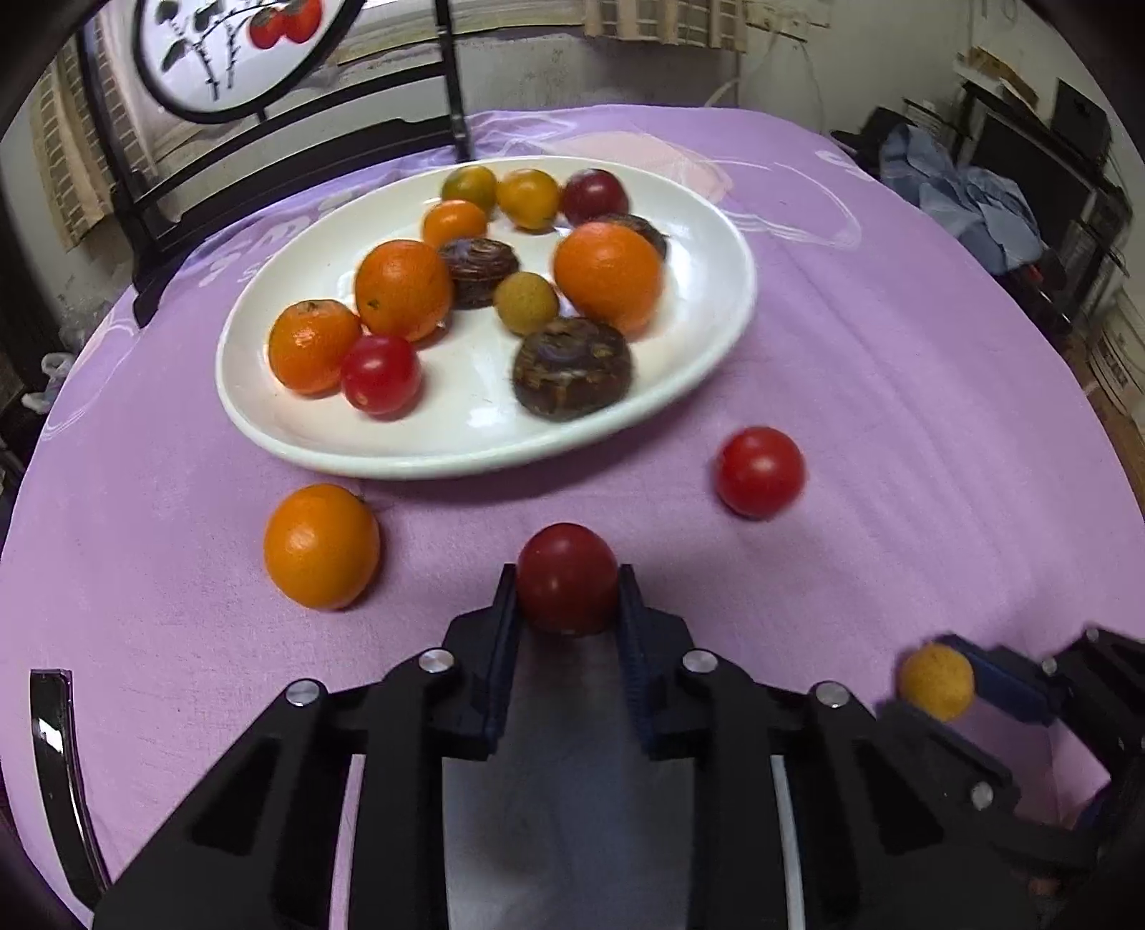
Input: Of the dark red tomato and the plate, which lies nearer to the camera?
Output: dark red tomato
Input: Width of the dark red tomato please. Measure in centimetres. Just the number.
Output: 2.6
